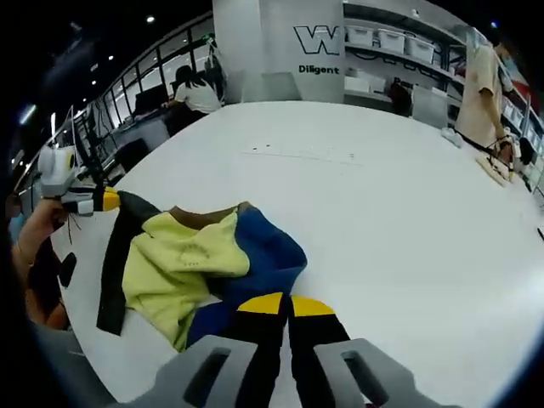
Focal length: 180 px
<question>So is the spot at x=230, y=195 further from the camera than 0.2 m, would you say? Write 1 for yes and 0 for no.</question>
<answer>1</answer>
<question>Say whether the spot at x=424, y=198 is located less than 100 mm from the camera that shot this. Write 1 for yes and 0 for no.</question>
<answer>0</answer>
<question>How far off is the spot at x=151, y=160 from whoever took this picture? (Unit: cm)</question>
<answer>48.1 cm</answer>
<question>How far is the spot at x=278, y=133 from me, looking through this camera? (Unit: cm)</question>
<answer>47.4 cm</answer>
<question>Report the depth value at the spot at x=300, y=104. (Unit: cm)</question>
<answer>74.8 cm</answer>
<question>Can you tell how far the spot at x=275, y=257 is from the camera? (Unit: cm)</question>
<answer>17.8 cm</answer>
